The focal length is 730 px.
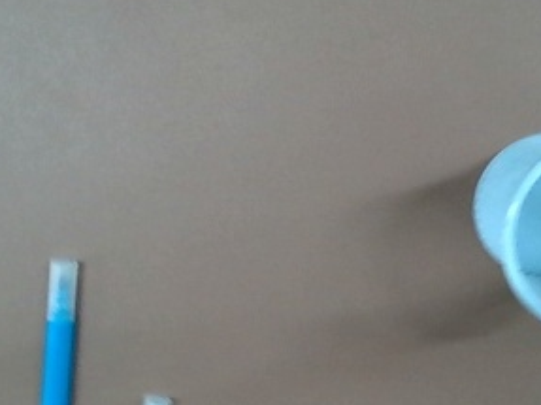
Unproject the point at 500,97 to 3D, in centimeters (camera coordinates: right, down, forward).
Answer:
(12.7, -5.8, 40.0)

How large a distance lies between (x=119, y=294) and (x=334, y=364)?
0.133 m

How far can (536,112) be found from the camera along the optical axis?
39.9cm

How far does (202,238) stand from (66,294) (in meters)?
0.086

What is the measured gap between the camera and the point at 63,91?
1.381 ft

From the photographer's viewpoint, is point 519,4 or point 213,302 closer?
point 519,4

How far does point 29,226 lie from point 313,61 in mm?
191

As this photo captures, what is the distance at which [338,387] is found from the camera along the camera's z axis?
16.94 inches

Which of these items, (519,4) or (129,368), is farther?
(129,368)

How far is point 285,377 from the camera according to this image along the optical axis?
432 mm

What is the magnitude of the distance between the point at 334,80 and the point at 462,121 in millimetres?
75

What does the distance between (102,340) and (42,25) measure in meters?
0.184

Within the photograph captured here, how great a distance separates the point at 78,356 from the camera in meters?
0.442

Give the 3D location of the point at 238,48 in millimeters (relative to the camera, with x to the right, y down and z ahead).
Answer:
(-17, -85, 409)

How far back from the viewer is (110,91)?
1.374 ft

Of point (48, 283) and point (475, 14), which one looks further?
point (48, 283)

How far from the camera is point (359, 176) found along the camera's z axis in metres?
0.412

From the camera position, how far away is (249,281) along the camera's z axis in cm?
42.6

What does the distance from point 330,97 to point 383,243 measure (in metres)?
0.089

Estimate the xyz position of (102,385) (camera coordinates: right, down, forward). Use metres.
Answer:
(-0.101, 0.111, 0.443)

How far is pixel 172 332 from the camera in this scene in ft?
1.425
